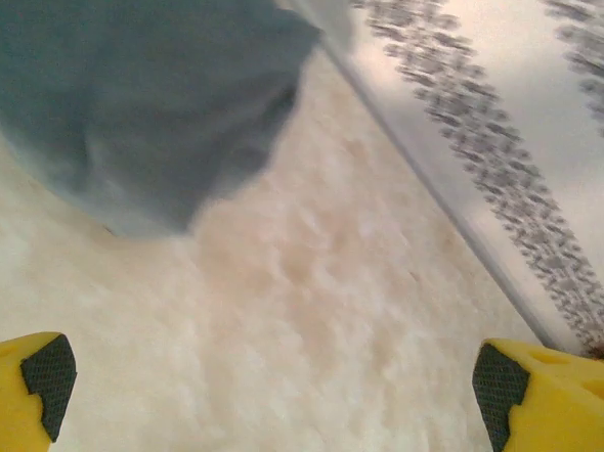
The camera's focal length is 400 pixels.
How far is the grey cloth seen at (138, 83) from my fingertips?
18 centimeters.
